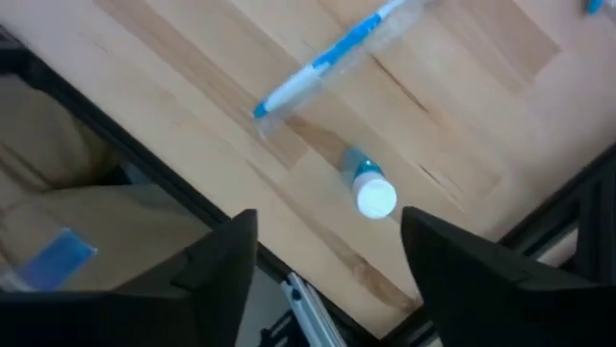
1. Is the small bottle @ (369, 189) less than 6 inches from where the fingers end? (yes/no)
Yes
